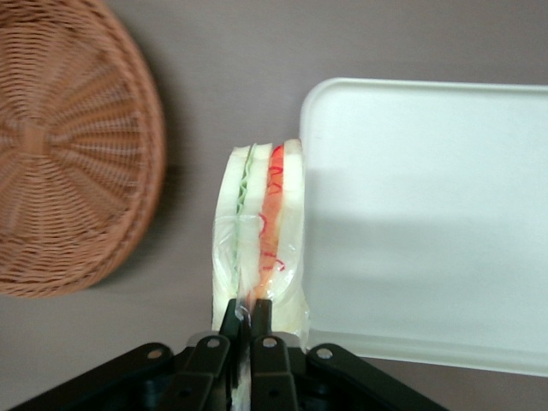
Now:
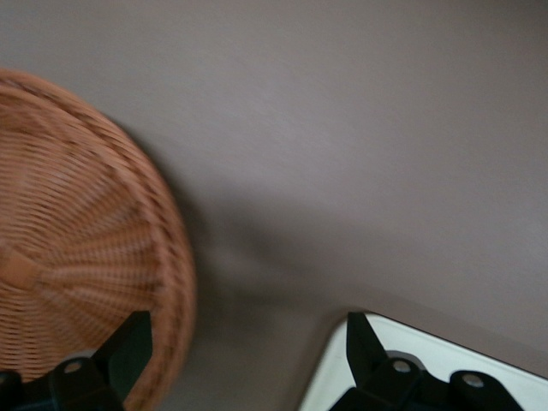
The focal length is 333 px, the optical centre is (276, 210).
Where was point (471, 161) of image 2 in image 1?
out of view
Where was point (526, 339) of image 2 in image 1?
[505, 60]
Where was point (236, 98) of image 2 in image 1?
out of view
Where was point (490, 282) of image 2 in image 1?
[447, 14]
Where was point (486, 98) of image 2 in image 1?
out of view
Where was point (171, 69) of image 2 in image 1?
out of view
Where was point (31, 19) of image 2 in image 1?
out of view
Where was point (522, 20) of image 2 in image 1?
out of view
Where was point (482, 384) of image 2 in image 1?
on the gripper
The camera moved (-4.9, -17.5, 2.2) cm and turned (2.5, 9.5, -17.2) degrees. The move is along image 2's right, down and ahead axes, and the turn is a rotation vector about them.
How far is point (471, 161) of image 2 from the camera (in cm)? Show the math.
In image 1: out of view, so can't triangulate
Depth by eye ≈ 27.8 cm
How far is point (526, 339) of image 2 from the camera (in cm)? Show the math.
In image 1: (505, 60)
Lens distortion: small
Without the rotation = (505, 60) rotated by (-2.5, -9.5, 17.2) degrees = (457, 149)
Parallax in y = 149 − 339 = -190 px
Pixels from centre = 149 − 210 = -61 px
Depth = (focal length × move down − pixels from centre × move ahead) / parallax = (333 × (-17.5) − (-61) × 2.2) / (-190) = (-5827.5 − (-134.2)) / (-190) = -5693.3 / (-190) = 30.0 cm
